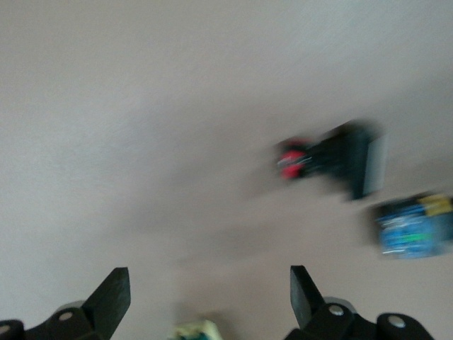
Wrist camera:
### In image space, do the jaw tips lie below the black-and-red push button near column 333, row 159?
Yes

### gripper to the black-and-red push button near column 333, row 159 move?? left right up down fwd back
Right: 8.2cm, up: 6.5cm, forward: 2.9cm

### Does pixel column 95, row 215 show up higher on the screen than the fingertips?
Yes

